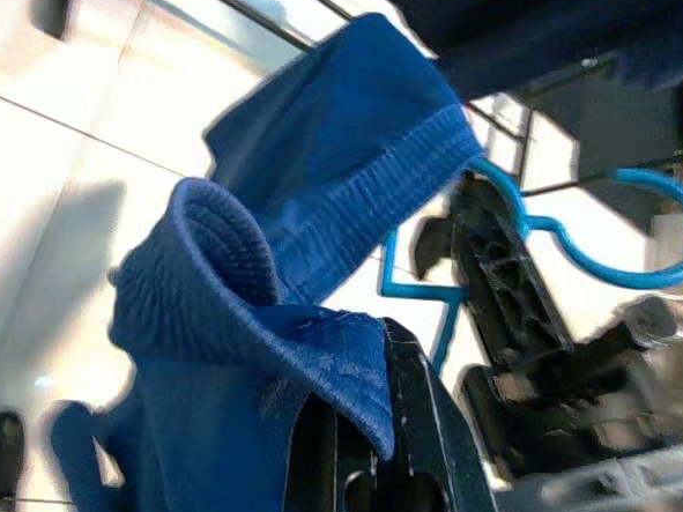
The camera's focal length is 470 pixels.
1. Depth to the spot at pixel [425, 502], please. Answer in mm.
65 millimetres.
2. Depth to the spot at pixel [1, 238], please. Answer in mm.
688 millimetres.
3. Depth to the spot at pixel [126, 128], please. Answer in mm.
788 millimetres.
4. Depth to the spot at pixel [128, 30], please. Answer in mm.
790 millimetres.
5. Depth to the spot at pixel [32, 102], please. Answer in mm.
713 millimetres.
6. Depth to the spot at pixel [162, 108], please. Answer in mm.
821 millimetres.
7. Camera distance of the spot at pixel [17, 372] (mm)?
693 millimetres.
